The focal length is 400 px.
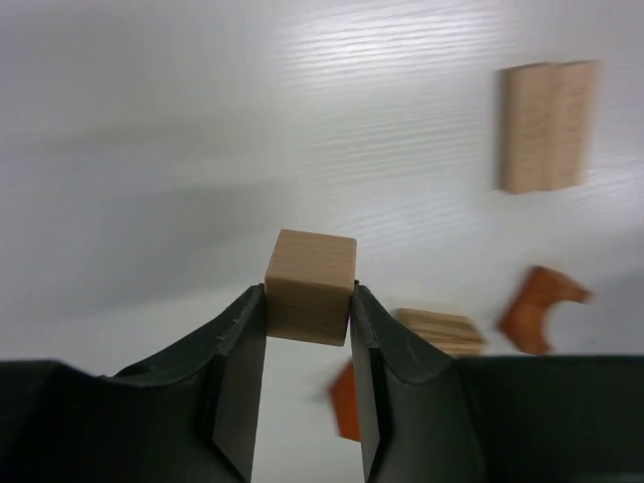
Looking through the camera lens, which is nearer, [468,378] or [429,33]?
[468,378]

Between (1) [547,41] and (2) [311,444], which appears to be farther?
(2) [311,444]

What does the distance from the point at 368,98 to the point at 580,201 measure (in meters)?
0.164

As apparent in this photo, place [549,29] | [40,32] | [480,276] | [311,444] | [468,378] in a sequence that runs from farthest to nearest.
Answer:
[311,444], [480,276], [549,29], [40,32], [468,378]

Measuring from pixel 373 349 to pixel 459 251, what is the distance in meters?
0.201

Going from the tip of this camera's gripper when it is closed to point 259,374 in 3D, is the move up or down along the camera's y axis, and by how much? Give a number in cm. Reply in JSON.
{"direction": "down", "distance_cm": 2.4}

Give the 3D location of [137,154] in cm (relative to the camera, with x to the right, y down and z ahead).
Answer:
(-10.2, -4.7, 21.1)

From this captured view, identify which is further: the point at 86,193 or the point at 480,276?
the point at 480,276

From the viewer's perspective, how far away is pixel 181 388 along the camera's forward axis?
0.060m

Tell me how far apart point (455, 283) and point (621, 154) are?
134 mm

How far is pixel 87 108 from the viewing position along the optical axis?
19.8cm

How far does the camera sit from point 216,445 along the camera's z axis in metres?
0.078

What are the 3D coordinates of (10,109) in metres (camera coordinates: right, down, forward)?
(-0.157, -0.066, 0.194)

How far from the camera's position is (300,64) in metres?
0.204

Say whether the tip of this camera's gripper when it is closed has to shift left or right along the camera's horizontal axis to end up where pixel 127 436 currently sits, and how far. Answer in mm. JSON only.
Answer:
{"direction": "left", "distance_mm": 19}

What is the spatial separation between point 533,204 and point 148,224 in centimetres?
24.4

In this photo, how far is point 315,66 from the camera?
8.08 inches

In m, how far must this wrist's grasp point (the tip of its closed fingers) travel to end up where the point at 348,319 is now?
0.020

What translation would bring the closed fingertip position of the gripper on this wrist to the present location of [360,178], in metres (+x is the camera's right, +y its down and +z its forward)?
(0.027, -0.056, 0.086)

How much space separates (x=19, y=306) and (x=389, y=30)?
0.884 ft

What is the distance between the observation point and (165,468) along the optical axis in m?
0.062

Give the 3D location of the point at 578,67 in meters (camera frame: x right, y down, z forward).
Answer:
(0.136, -0.094, 0.211)

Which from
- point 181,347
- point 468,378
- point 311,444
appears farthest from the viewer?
point 311,444

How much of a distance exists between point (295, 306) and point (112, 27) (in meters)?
0.161

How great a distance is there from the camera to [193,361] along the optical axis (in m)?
0.076

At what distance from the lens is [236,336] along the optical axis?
95mm

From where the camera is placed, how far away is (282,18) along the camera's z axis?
0.193 metres
